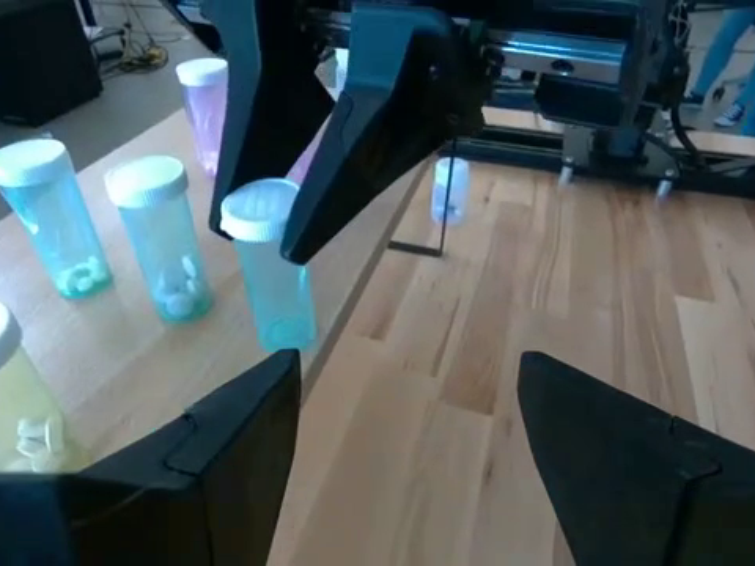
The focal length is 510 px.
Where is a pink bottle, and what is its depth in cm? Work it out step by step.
Pixel: (203, 73)
Edge pixels: (202, 58), (202, 165)
Size in the image = 165 - 58 = 107 px
Real size ≈ 5.8 cm
Distance from the camera = focal length * real size / size in the image = 510 * 5.8 / 107 = 27.6 cm
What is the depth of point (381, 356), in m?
0.384
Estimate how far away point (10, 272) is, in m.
0.231
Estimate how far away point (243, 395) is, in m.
0.080
